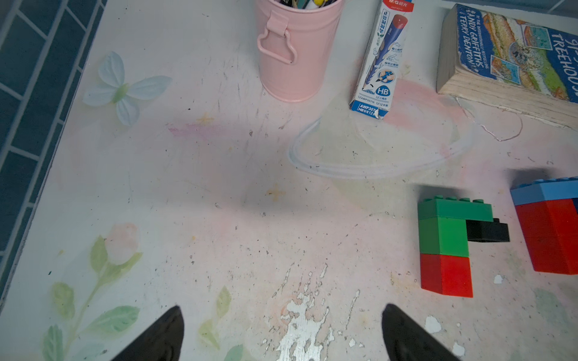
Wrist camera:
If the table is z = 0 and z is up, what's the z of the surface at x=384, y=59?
Its height is 16 millimetres.
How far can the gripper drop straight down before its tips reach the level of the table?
The drop is 154 millimetres.
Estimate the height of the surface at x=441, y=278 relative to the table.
It's 29 millimetres up.
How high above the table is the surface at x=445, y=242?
It's 30 millimetres up.
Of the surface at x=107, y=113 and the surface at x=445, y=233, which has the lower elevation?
The surface at x=107, y=113 is lower.
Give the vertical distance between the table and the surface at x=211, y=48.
Its height is 0 millimetres.
